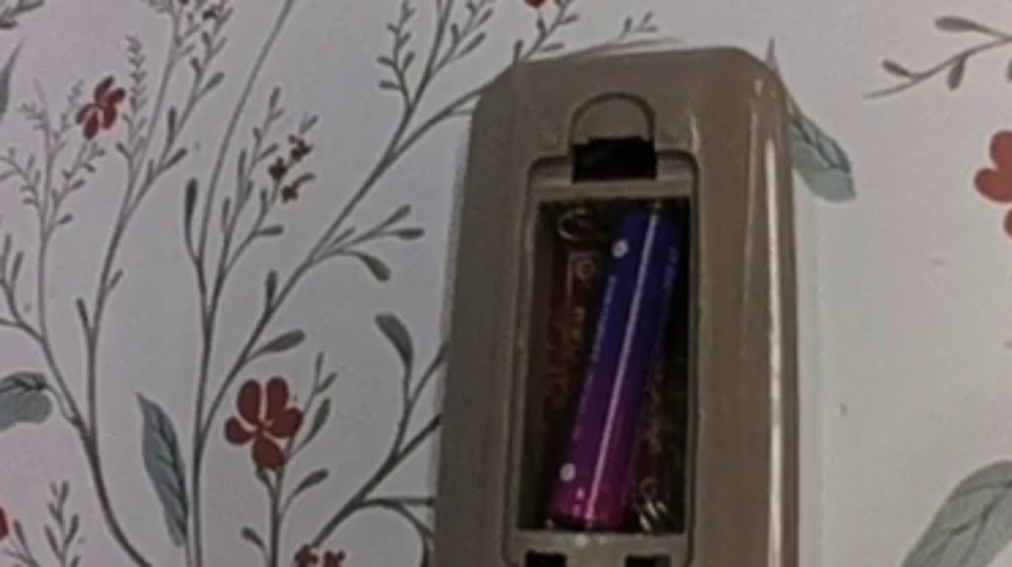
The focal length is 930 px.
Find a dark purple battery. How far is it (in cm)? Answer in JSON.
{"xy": [596, 467], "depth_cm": 11.6}
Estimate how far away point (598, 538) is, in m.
0.111
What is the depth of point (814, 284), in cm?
13.9
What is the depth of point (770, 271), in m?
0.121
